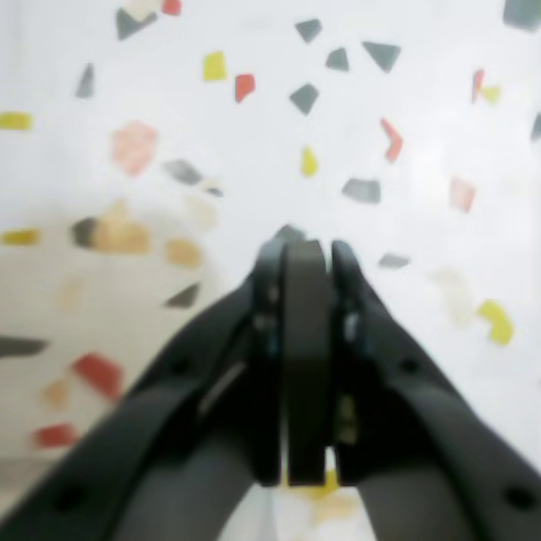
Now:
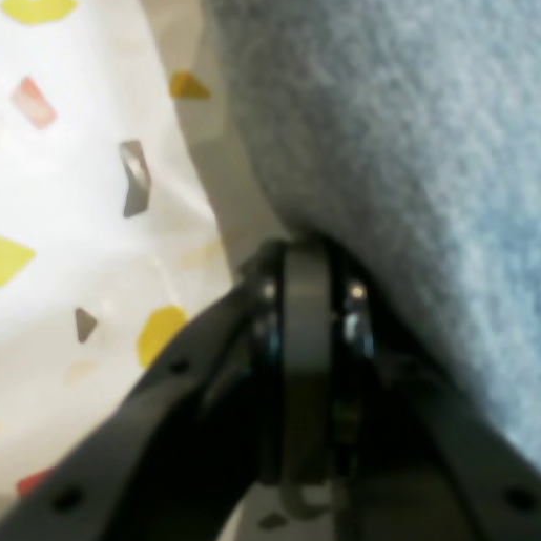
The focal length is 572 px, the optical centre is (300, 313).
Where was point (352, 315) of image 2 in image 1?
moved
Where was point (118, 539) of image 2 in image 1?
on the gripper
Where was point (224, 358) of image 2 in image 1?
on the gripper
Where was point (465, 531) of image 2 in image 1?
on the gripper
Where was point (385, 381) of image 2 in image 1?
on the gripper
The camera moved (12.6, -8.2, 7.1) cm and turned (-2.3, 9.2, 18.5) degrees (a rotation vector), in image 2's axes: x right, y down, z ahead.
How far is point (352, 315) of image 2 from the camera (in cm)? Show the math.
Same point in image 1: it moved, so can't triangulate
Estimated depth ≈ 9.7 cm
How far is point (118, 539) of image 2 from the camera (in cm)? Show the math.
Same point in image 1: it moves with the camera, so can't triangulate
Estimated depth ≈ 6.2 cm
